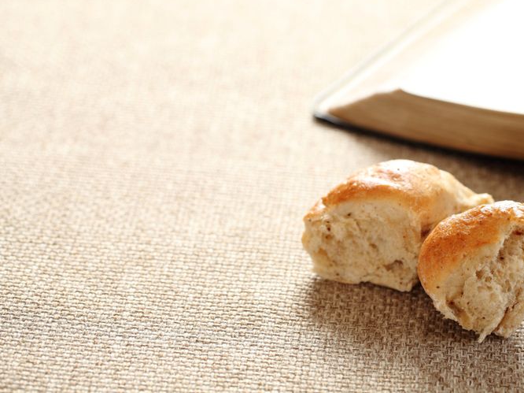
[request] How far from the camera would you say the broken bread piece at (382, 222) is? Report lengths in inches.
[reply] It's 23.0 in away.
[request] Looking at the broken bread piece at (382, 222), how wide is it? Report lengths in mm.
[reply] Approximately 54 mm.
